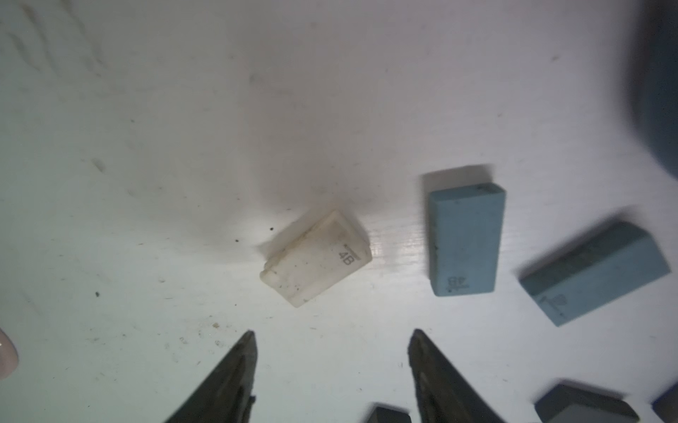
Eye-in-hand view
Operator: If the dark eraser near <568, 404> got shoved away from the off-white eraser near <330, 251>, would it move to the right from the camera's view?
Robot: Yes
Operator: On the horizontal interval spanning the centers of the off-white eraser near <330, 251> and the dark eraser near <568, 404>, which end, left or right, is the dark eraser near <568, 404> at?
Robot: Right
